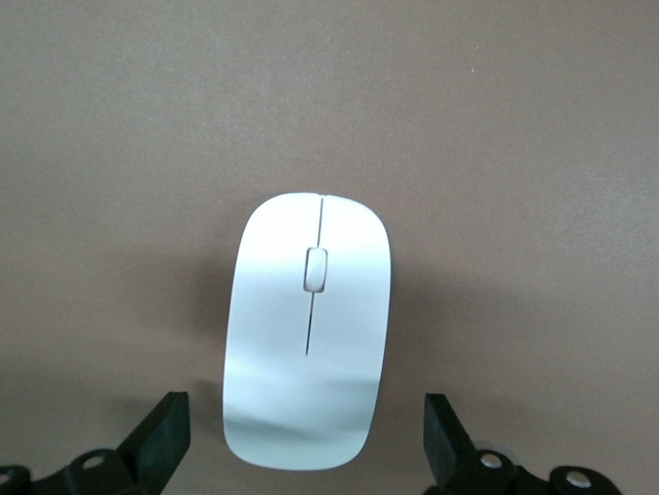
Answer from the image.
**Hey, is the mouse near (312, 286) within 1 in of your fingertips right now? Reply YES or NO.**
NO

